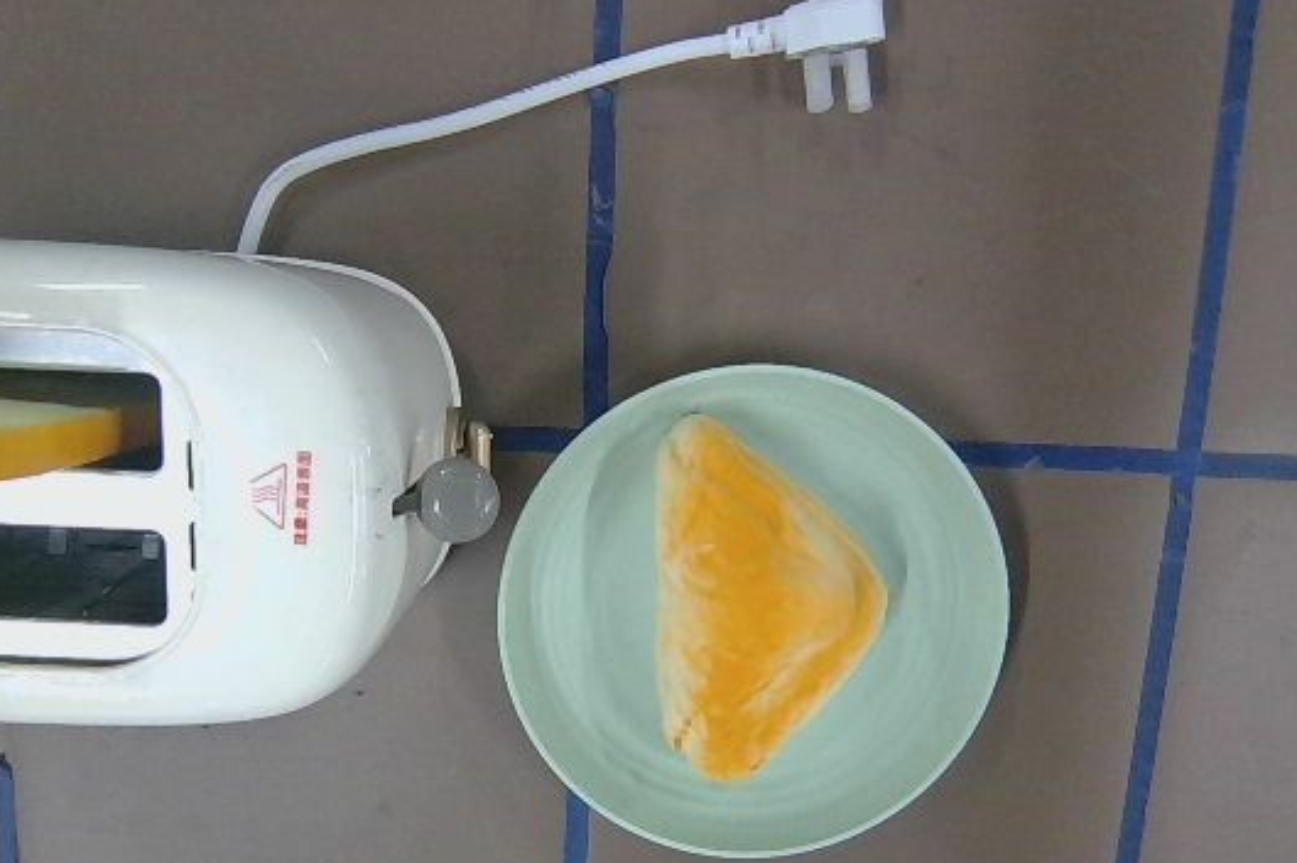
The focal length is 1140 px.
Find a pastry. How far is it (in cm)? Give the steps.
Pixel: (768, 599)
Edge pixels: (772, 467), (772, 758)
Span in the image = 758 − 467 = 291 px
True span ≈ 11.5 cm
Distance = focal length × true span ÷ span in the image = 1140 × 11.5 ÷ 291 = 45.1 cm
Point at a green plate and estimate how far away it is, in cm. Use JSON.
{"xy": [574, 695], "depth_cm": 46.5}
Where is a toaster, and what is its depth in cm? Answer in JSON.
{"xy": [111, 481], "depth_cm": 30.0}
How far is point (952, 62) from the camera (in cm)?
42.3
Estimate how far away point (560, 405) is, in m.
0.450
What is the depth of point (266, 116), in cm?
43.0
